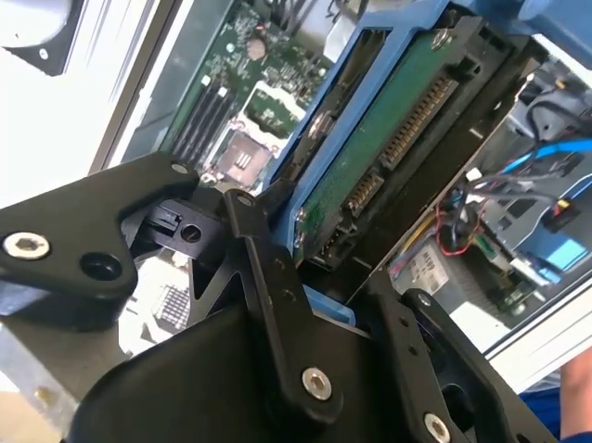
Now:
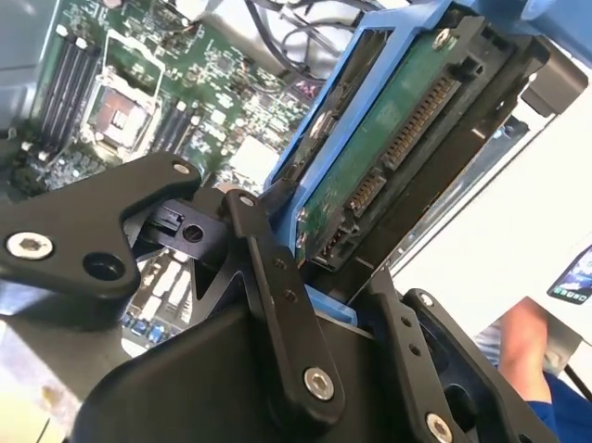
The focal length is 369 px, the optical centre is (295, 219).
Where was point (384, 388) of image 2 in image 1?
on the gripper
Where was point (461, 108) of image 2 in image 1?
moved
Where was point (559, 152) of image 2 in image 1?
out of view
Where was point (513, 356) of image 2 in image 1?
[578, 384]
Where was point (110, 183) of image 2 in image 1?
on the gripper
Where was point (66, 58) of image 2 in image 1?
[199, 103]
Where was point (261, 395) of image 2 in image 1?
on the gripper
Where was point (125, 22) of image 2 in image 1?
[262, 70]
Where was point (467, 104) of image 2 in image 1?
moved
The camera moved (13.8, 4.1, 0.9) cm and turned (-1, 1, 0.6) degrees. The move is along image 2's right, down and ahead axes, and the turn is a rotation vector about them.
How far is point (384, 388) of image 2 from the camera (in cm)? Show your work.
Same point in image 1: it moves with the camera, so can't triangulate
Estimated depth ≈ 8.2 cm
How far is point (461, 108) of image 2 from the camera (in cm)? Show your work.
Same point in image 1: it moved, so can't triangulate
Estimated depth ≈ 9.9 cm
